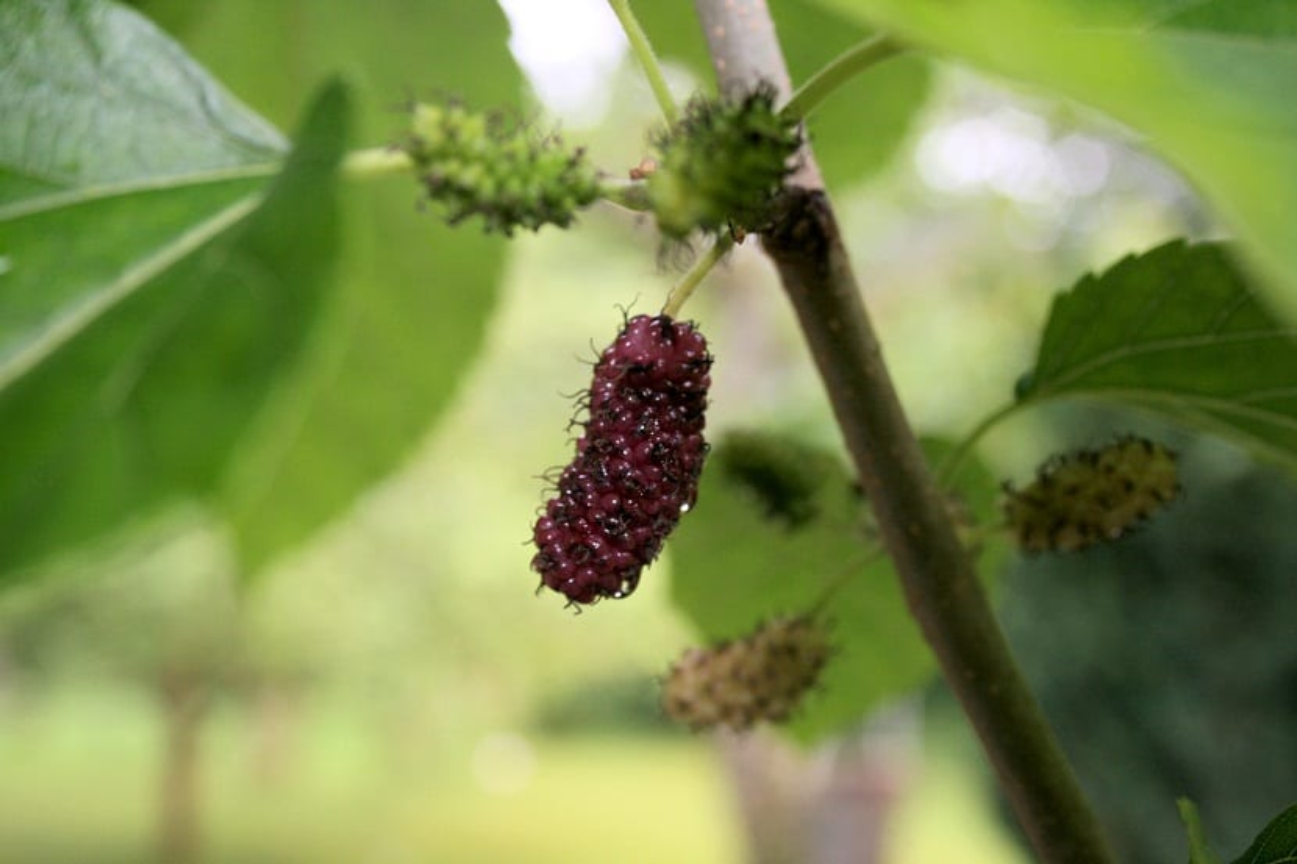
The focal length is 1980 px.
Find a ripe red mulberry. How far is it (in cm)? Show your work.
Location: (628, 463)
Endpoints: (575, 600), (682, 322)
Span in pixels = √((682 - 575)² + (600 - 322)²) = 298 px
Real span ≈ 2.7 cm
Distance from the camera = focal length · real span / span in pixels = 1980 · 2.7 / 298 = 17.9 cm
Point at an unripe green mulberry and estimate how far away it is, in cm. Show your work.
Location: (497, 169)
Endpoints: (408, 138), (591, 202)
Span in pixels = √((591 - 408)² + (202 - 138)²) = 194 px
Real span ≈ 1.6 cm
Distance from the camera = focal length · real span / span in pixels = 1980 · 1.6 / 194 = 16.3 cm
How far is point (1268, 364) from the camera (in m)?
0.205
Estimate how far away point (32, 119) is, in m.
0.181
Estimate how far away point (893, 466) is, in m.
0.192
